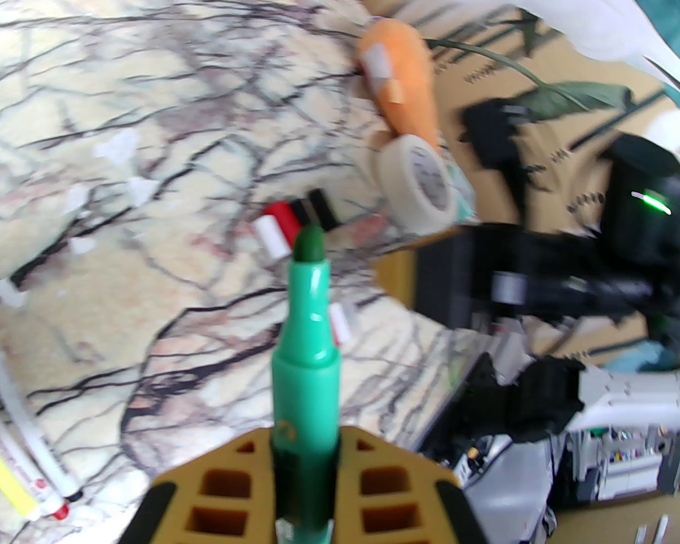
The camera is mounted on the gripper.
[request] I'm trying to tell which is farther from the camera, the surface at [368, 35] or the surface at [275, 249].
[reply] the surface at [368, 35]
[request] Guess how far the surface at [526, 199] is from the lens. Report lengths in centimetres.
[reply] roughly 21.5 cm
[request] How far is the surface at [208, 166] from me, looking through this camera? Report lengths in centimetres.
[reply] roughly 24.9 cm
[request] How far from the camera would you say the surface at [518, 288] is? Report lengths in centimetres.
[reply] roughly 18.9 cm
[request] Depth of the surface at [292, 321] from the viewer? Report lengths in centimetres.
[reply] roughly 7.0 cm
